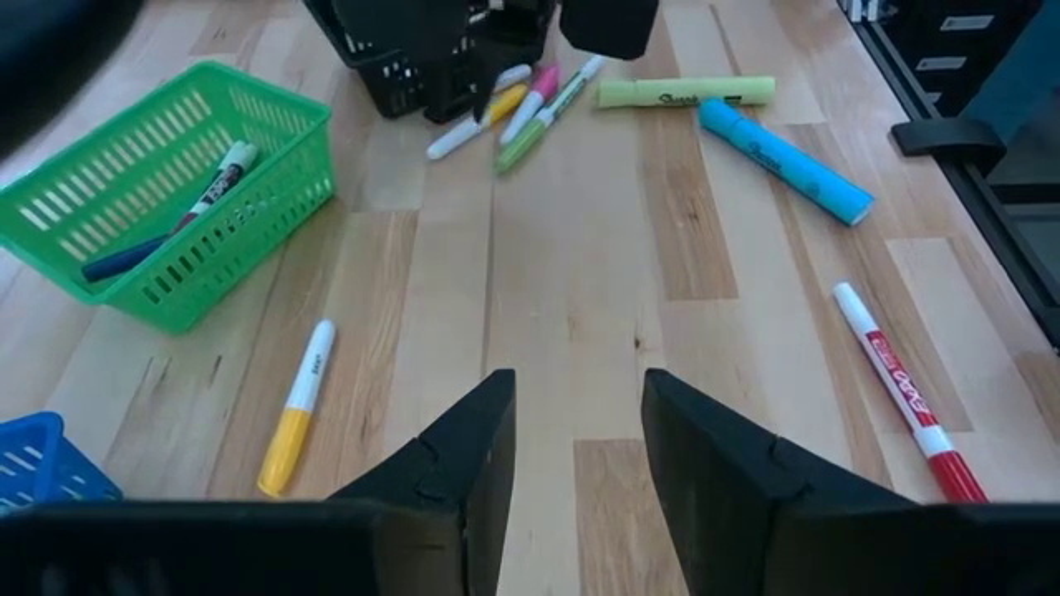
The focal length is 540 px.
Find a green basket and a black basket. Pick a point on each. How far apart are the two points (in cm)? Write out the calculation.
Green basket: at (111, 191), depth ~ 31.1 cm
Black basket: at (399, 80), depth ~ 35.9 cm
Offset in the image plane ~ 17.8 cm
Depth offset = 35.9 - 31.1 = 4.8 cm
Straight-line distance = sqrt(offset in the image plane**2 + depth offset**2) = sqrt(17.8**2 + 4.8**2) = 18.4 cm
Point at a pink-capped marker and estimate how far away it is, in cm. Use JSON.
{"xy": [547, 83], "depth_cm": 37.2}
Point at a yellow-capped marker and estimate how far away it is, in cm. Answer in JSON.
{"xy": [436, 149], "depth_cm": 34.7}
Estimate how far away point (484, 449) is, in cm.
7.1
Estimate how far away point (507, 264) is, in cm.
30.0
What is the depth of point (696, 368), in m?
0.26
